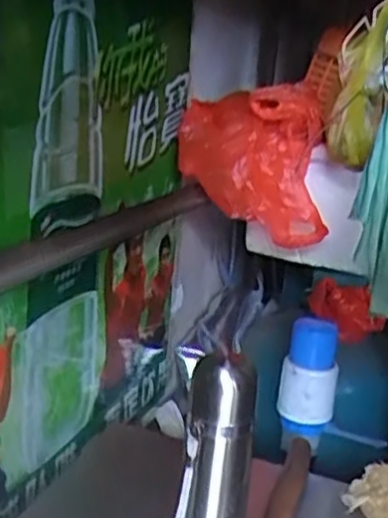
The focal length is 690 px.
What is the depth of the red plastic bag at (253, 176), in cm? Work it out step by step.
Edge pixels: (281, 83), (281, 247)
Real span ≈ 27.8 cm
Span in pixels = 247 − 83 = 164 px
Depth = focal length × real span ÷ span in pixels = 690 × 27.8 ÷ 164 = 117.0 cm
